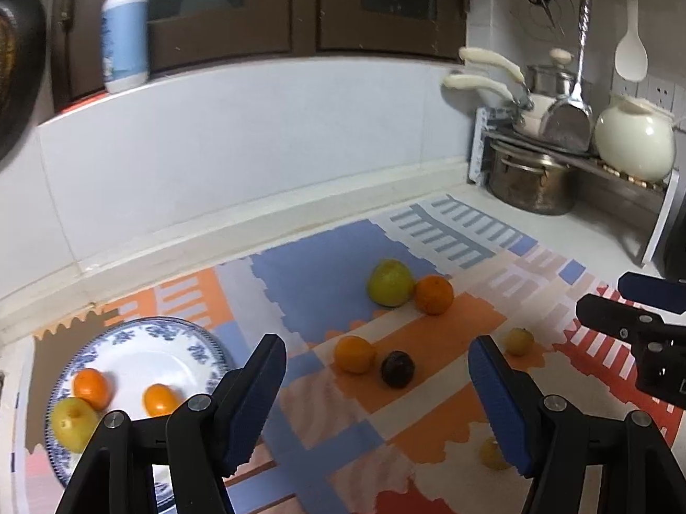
Prompt: Which way in the image, up or down, should the robot move the dark plum to put it at the green apple?
A. up
B. down
Response: A. up

Prompt: The plate near (200, 350) is the destination. Which way should the green apple be pushed: left or right?
A. left
B. right
Response: A. left

Prompt: in the image, relative to the dark plum, is the plate near (200, 350) left or right?
A. right
B. left
Response: B. left

Prompt: Is the dark plum more than 6.5 centimetres wide?
A. No
B. Yes
Response: A. No

